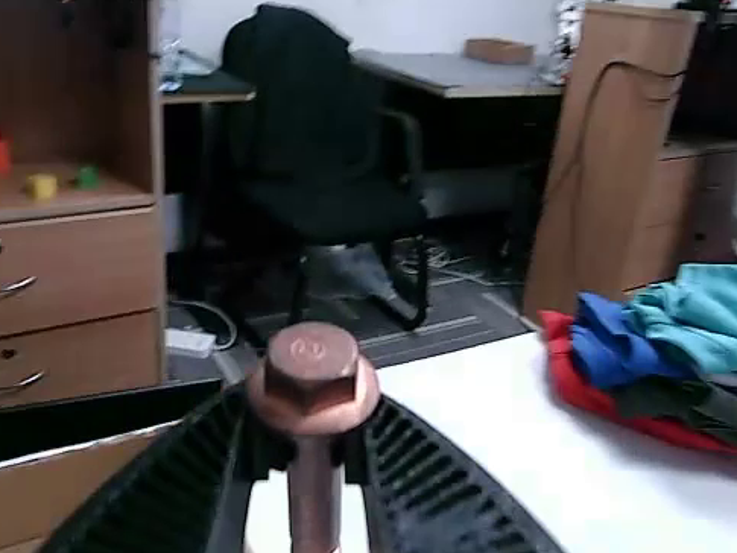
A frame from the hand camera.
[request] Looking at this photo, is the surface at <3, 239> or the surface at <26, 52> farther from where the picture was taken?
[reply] It's the surface at <26, 52>.
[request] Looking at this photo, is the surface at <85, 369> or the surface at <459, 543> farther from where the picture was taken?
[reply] It's the surface at <85, 369>.
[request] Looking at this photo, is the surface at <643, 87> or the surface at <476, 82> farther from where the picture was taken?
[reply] It's the surface at <476, 82>.
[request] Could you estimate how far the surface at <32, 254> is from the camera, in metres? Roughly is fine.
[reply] Roughly 1.1 meters from the viewpoint.
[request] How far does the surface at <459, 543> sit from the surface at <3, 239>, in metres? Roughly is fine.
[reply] About 1.2 meters, straight-line.
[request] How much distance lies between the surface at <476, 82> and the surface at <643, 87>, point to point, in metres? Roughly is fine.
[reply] approx 0.5 meters
